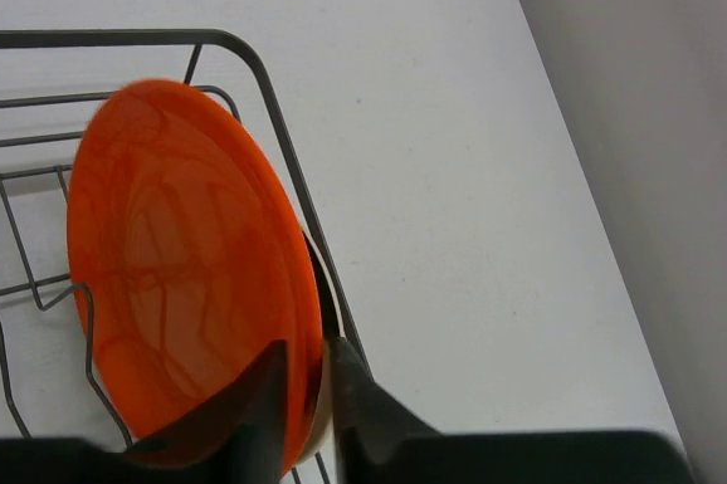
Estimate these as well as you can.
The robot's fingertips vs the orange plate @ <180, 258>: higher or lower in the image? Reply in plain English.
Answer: In the image, the robot's fingertips appear lower than the orange plate @ <180, 258>.
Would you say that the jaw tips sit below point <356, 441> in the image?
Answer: No.
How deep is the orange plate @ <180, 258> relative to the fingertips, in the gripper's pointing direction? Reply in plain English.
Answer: About 1.8 in, forward only.
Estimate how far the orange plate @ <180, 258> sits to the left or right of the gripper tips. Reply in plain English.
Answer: 1.9 in to the left to line up with the orange plate @ <180, 258>.
